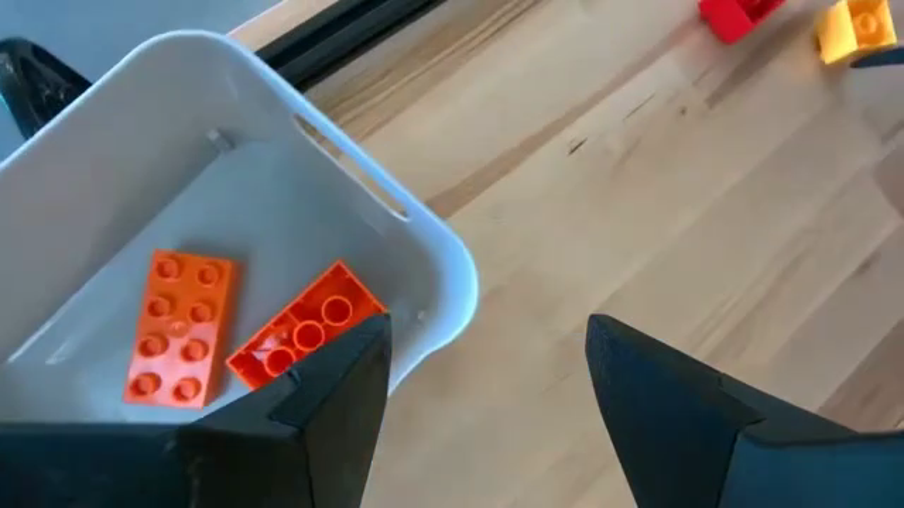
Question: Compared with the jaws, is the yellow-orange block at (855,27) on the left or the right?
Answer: Right

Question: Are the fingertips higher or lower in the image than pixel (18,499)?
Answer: Higher

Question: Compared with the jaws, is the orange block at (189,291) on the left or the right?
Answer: Left

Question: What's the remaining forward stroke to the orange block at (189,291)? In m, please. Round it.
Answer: 0.08 m

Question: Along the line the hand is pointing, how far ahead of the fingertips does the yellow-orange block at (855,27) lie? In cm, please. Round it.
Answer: 21 cm

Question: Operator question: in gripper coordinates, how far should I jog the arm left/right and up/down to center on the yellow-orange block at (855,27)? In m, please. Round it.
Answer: 0.23 m to the right / 0.09 m up

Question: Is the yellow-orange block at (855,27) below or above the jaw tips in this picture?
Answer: Above

